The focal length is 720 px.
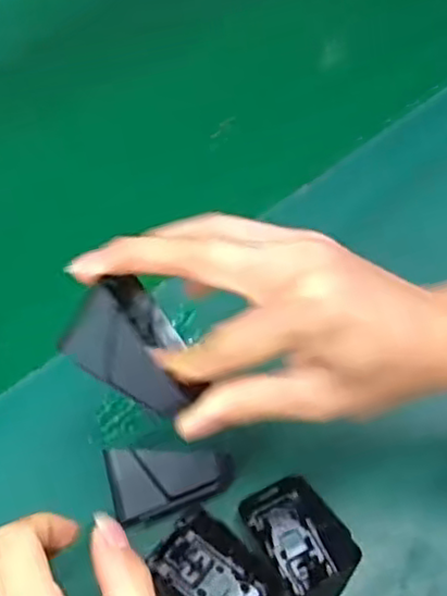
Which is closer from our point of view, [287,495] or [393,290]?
[393,290]

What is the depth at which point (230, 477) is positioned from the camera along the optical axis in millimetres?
399

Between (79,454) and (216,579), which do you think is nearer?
(216,579)

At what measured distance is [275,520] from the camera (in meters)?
0.411

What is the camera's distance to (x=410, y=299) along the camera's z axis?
11.68 inches

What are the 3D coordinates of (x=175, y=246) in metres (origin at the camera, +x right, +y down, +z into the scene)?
(-0.019, -0.021, 0.299)

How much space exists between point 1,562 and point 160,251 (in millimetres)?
139

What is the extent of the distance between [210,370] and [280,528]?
156 mm

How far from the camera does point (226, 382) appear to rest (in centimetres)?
30.6

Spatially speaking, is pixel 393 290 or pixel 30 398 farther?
pixel 30 398

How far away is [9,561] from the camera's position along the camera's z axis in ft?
0.940

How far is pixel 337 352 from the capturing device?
27.9cm

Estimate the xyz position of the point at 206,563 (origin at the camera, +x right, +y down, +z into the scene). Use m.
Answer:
(-0.009, 0.146, 0.390)

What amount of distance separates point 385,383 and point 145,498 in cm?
16.4

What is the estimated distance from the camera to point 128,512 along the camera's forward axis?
0.386 metres

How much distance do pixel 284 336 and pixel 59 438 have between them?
0.208 meters

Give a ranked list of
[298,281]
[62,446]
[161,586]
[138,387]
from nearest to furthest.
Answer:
[298,281] < [138,387] < [161,586] < [62,446]

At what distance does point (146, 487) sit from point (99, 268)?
142mm

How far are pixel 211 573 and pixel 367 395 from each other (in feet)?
0.541

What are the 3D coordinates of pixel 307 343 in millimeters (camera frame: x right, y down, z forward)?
(33, 18, 275)

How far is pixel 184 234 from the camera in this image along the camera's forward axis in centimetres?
30.8

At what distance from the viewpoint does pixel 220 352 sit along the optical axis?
0.961 feet

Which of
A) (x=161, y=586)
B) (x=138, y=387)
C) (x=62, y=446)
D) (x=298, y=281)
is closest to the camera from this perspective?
(x=298, y=281)
